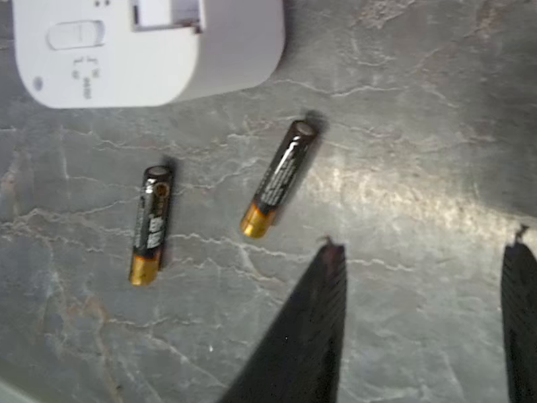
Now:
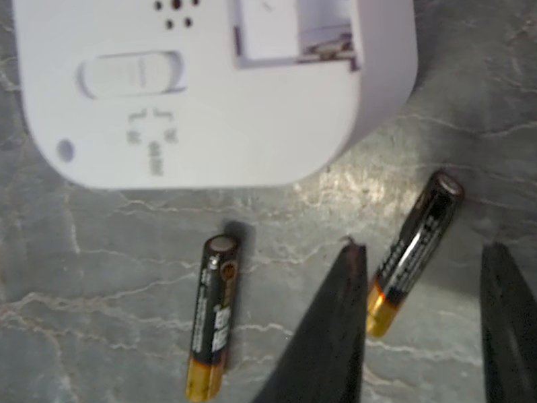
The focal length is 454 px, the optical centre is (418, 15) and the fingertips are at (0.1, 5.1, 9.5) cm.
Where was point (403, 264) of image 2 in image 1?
[270, 184]
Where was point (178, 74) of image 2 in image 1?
[101, 35]
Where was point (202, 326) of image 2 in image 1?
[140, 228]
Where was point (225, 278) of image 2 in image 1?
[158, 195]
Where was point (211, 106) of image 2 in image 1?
[118, 55]
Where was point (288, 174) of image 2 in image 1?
[161, 99]
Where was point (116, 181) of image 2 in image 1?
[65, 103]
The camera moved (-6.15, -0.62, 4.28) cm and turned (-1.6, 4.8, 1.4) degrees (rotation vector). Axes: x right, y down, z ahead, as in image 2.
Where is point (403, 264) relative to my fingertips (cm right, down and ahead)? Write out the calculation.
Same point in image 1: (270, 184)
Lens distortion: small
With the camera's turn undone = (270, 184) rotated by (1.6, -4.8, -1.4) degrees = (233, 179)
Shift in x = 233 − 403 = -170 px
Pixels from centre = 233 − 418 = -185 px
Depth = (focal length × move right − pixels from centre × move ahead) / shift = (454 × (-6.15) − (-185) × 4.28) / (-170) = (-2792.1 − (-791.8)) / (-170) = -2000.3 / (-170) = 11.8 cm
Right of the camera ≈ -0.4 cm
Down from the camera ≈ 6.0 cm
Offset = (right, down, depth) − fingertips = (-0.4, 6.0, 11.8) − (0.1, 5.1, 9.5) = (-0.5, 0.9, 2.3) cm
Would closing now pinch that exact spot? no
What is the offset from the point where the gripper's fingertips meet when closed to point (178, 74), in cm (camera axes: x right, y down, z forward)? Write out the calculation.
Same point in image 1: (101, 35)
Lens distortion: small
With the camera's turn undone = (101, 35) rotated by (1.6, -4.8, -1.4) degrees = (42, 32)
Shift in x = 42 − 178 = -136 px
Pixels from centre = 42 − 418 = -376 px
Depth = (focal length × move right − pixels from centre × move ahead) / shift = (454 × (-6.15) − (-376) × 4.28) / (-136) = (-2792.1 − (-1609.28)) / (-136) = -1182.82 / (-136) = 8.7 cm
Right of the camera = (x − centre x) × depth / focal length = (178 − 418) × 8.7 / 454 = -4.6 cm
Down from the camera = (y − centre y) × depth / focal length = (74 − 15) × 8.7 / 454 = 1.1 cm
Offset = (right, down, depth) − fingertips = (-4.6, 1.1, 8.7) − (0.1, 5.1, 9.5) = (-4.7, -4.0, -0.8) cm
Would closing now pinch that exact spot? no
